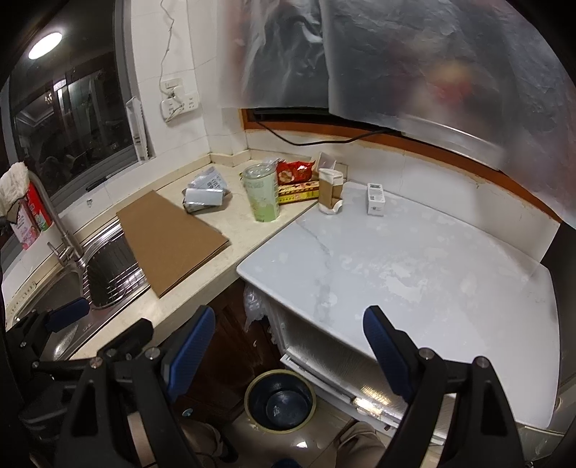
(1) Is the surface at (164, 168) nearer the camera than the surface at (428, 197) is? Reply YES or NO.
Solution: NO.
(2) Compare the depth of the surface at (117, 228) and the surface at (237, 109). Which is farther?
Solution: The surface at (237, 109).
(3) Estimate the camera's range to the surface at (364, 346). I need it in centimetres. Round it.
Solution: Approx. 24cm.
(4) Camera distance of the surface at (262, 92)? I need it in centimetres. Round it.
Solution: Approx. 48cm.
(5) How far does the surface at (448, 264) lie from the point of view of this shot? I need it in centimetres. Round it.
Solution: Approx. 31cm.
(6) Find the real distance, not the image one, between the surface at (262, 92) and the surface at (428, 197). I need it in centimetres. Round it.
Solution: Approx. 49cm.
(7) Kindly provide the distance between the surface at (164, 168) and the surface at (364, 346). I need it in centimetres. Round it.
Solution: Approx. 81cm.
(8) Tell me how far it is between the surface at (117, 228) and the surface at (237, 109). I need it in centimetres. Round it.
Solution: Approx. 56cm.
